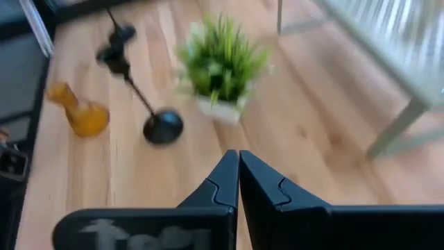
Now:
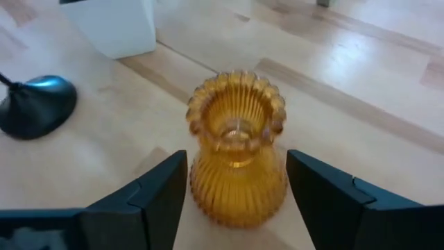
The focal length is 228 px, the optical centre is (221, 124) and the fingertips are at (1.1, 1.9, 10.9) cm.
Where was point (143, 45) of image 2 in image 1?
[229, 121]
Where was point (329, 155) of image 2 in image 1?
out of view
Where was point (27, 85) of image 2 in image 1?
[159, 114]
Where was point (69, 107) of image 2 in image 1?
[175, 134]
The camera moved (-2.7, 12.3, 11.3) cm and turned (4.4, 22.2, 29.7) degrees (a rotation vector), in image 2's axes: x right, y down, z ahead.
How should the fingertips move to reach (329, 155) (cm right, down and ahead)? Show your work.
Match in image 1: out of view, so can't triangulate
Depth ~ 16.1 cm
Right of the camera = (x - centre x) * depth / focal length = (329 - 221) * 16.1 / 228 = 7.6 cm
Down from the camera = (y - centre y) * depth / focal length = (155 - 124) * 16.1 / 228 = 2.2 cm
Offset = (right, down, depth) - fingertips = (7.6, 2.2, 16.1) - (1.1, 1.9, 10.9) = (6.5, 0.3, 5.2) cm
Between the fingers? no
